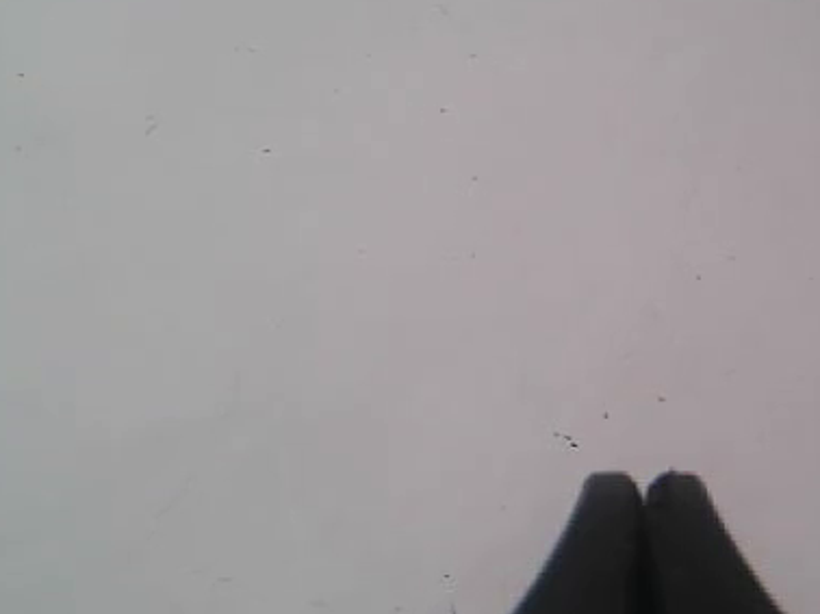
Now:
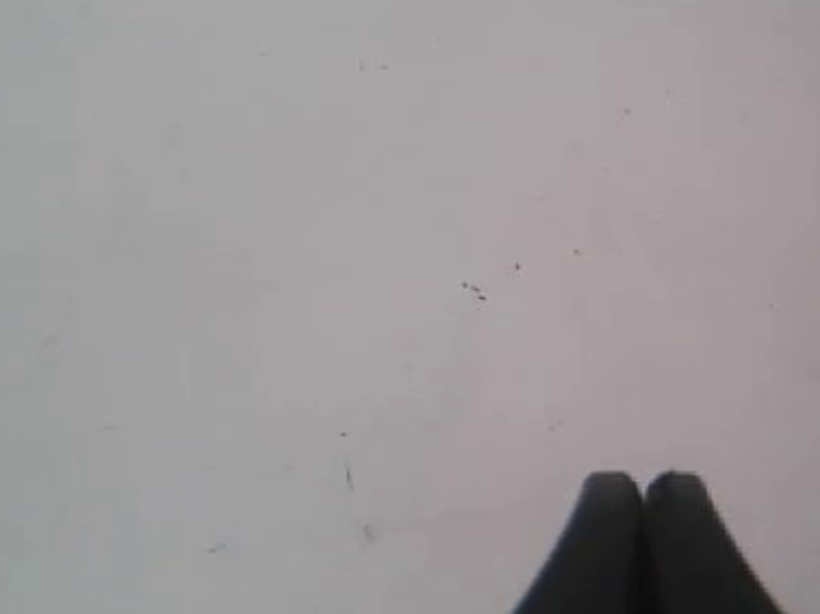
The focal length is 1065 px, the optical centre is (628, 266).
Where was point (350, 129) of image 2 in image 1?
[442, 308]
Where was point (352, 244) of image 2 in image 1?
[447, 404]
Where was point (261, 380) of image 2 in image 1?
[366, 530]
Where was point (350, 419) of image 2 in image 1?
[452, 561]
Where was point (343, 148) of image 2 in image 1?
[436, 324]
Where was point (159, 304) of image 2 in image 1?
[270, 467]
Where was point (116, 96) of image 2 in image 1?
[232, 295]
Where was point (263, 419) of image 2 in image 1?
[368, 565]
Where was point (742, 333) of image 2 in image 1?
out of view
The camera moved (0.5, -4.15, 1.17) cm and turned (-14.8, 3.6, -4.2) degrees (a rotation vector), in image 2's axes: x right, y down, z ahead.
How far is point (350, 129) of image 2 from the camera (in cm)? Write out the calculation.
Match in image 1: (442, 308)
Lens distortion: small
Without the rotation = (442, 308) rotated by (14.8, -3.6, 4.2) degrees = (374, 11)
Parallax in y = 11 - 129 = -118 px
Pixels from centre = 11 - 266 = -255 px
Depth = (focal length * move down - pixels from centre * move ahead) / parallax = (1065 * (-4.15) - (-255) * 1.17) / (-118) = (-4419.75 - (-298.35)) / (-118) = -4121.4 / (-118) = 34.9 cm
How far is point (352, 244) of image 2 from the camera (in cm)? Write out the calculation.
Match in image 1: (447, 404)
Lens distortion: small
Without the rotation = (447, 404) rotated by (14.8, -3.6, 4.2) degrees = (377, 111)
Parallax in y = 111 - 244 = -133 px
Pixels from centre = 111 - 266 = -155 px
Depth = (focal length * move down - pixels from centre * move ahead) / parallax = (1065 * (-4.15) - (-155) * 1.17) / (-133) = (-4419.75 - (-181.35)) / (-133) = -4238.4 / (-133) = 31.9 cm
